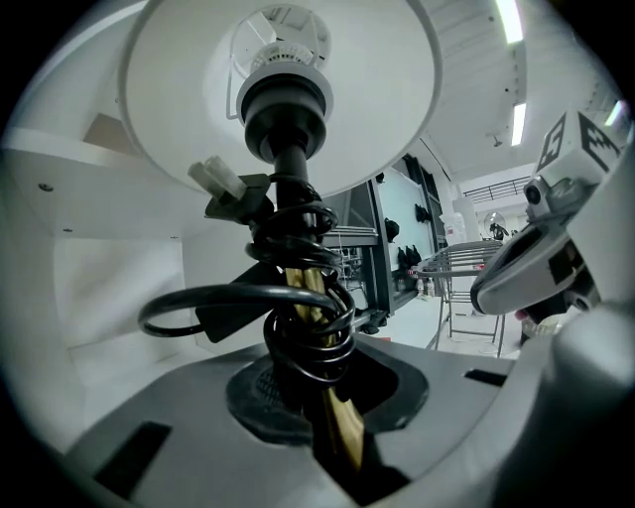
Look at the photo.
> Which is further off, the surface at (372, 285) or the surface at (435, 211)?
surface at (435, 211)
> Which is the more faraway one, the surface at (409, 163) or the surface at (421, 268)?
surface at (409, 163)
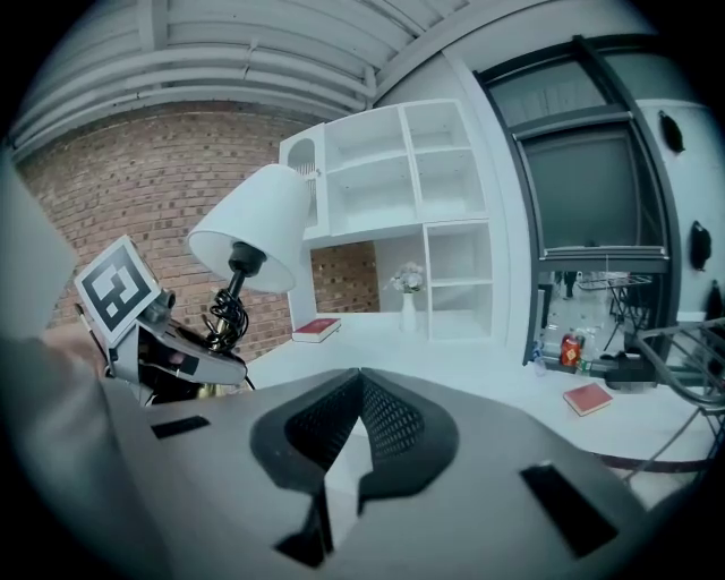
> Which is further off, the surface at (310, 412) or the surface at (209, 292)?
surface at (209, 292)
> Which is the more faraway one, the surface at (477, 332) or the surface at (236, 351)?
surface at (236, 351)
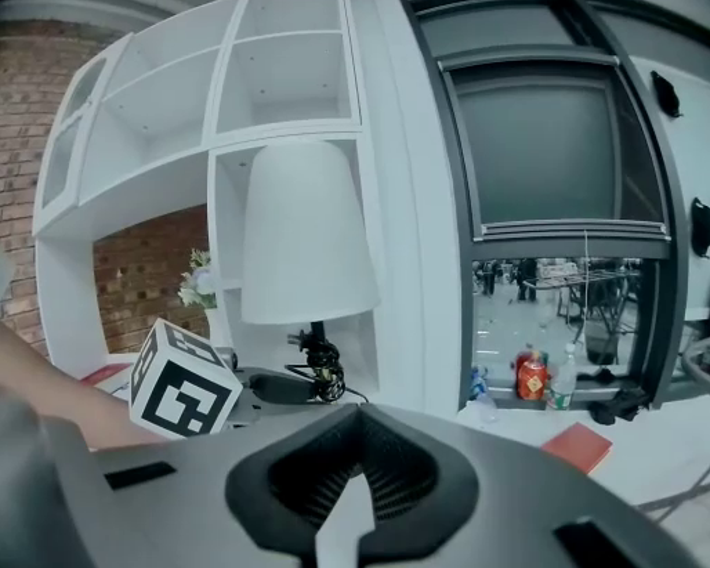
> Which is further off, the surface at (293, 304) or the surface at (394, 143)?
surface at (394, 143)
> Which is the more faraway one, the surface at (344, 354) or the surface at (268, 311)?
surface at (344, 354)
